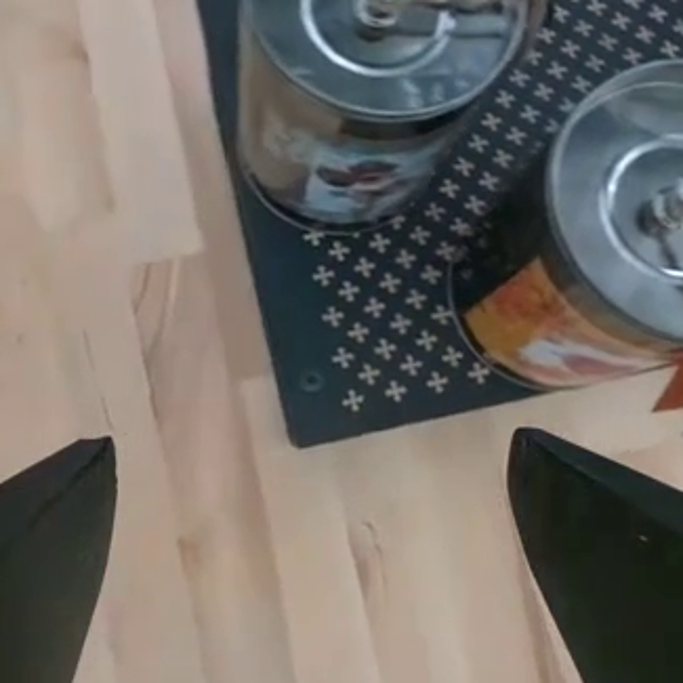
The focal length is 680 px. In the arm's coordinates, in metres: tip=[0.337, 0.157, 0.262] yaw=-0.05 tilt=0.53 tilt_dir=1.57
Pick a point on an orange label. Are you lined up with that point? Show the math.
Orange label: at (534, 330)
Going straight down, the gripper lands at: (287, 461)
Gap right in the picture ≈ 0.071 m
Gap up in the picture ≈ 0.038 m
Picture right, in the arm's axes = (cos(yaw), sin(yaw)) = (cos(-0.05), sin(-0.05)) = (0.999, -0.050)
Picture up, in the arm's axes = (-sin(yaw), cos(yaw)) = (0.050, 0.999)
Move = gap right × picture right + gap up × picture up = 0.071 × (0.999, -0.050) + 0.038 × (0.050, 0.999) = (0.073, 0.034) m
Target = tip + move = (0.337, 0.157) + (0.073, 0.034) = (0.410, 0.191) m
Distance to move = √(0.073² + 0.034²) = 0.081 m
Lined up (within 0.02 m)? 0.081 ≥ 0.02, so no
